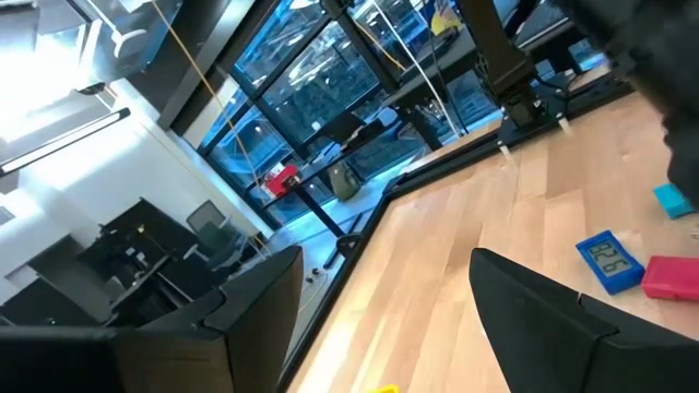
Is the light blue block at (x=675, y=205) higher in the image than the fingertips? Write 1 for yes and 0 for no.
1
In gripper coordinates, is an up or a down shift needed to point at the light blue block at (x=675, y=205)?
down
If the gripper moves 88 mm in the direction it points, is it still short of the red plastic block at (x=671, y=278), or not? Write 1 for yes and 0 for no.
1
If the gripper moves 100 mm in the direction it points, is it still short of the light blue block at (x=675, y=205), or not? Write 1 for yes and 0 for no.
1
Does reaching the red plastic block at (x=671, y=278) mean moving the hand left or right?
right
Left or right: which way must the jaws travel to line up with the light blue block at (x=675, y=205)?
right
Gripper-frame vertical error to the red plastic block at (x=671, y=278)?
down 102 mm
